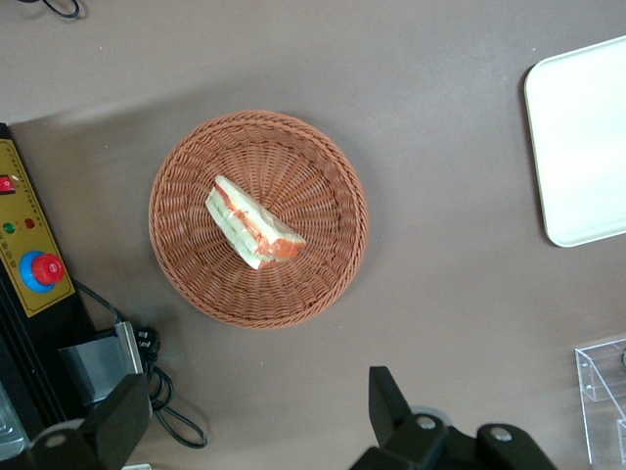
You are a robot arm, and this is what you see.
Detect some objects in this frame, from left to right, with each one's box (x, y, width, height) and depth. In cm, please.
black yellow control box: [0, 123, 95, 315]; 49.3 cm
brown wicker basket: [150, 111, 218, 217]; 53.4 cm
sandwich: [205, 175, 101, 94]; 47.0 cm
white tray: [525, 36, 101, 211]; 51.6 cm
clear acrylic box: [575, 337, 51, 131]; 60.0 cm

